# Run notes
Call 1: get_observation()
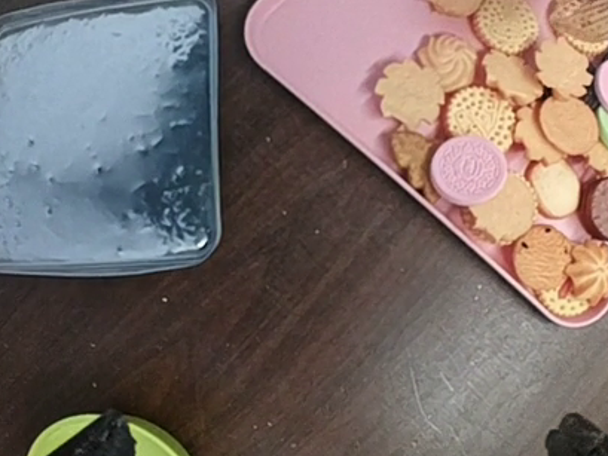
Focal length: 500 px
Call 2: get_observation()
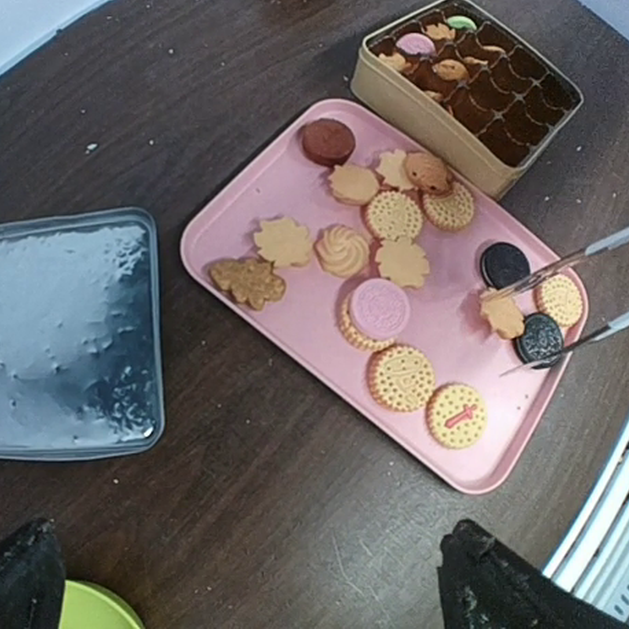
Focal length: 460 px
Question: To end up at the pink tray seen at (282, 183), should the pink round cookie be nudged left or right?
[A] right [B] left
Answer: [B]

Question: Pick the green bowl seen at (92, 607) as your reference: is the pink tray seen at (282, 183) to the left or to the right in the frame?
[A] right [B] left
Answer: [A]

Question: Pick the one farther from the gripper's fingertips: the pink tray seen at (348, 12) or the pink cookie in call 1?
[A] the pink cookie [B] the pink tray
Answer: [B]

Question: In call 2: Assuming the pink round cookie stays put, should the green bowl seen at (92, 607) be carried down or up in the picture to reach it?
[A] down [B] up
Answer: [B]

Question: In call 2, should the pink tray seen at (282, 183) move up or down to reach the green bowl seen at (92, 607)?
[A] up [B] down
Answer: [B]

